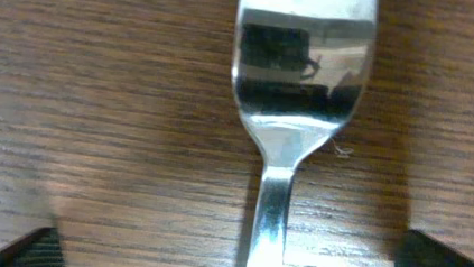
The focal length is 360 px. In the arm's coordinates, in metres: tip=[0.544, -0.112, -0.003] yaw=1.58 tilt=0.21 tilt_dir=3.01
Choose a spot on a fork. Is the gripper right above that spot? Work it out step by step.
Fork: at (304, 46)
Where the gripper would land: (224, 240)
Error right in the image ≈ 0.014 m
Error up in the image ≈ 0.052 m
Image right, in the arm's axes = (cos(yaw), sin(yaw)) = (cos(1.58), sin(1.58)) = (-0.009, 1.000)
Image up, in the arm's axes = (-sin(yaw), cos(yaw)) = (-1.000, -0.009)
Move = error right × image right + error up × image up = 0.014 × (-0.009, 1.000) + 0.052 × (-1.000, -0.009) = (-0.052, 0.014) m
Goal = tip + move = (0.544, -0.112) + (-0.052, 0.014) = (0.492, -0.098) m
Distance to move = √((-0.052)² + 0.014²) = 0.054 m
Lined up (within 0.02 m)? 0.054 ≥ 0.02, so no
